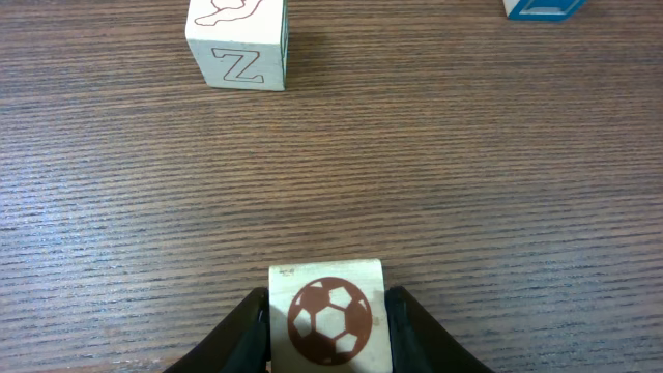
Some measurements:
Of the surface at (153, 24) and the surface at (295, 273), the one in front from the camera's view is the surface at (295, 273).
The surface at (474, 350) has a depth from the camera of 0.12 metres.
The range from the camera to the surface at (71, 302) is 0.11 metres.
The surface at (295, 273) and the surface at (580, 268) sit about 0.11 metres from each other.
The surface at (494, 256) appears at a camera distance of 0.13 metres.
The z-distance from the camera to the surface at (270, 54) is 0.11 metres.
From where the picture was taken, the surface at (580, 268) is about 0.13 metres away.
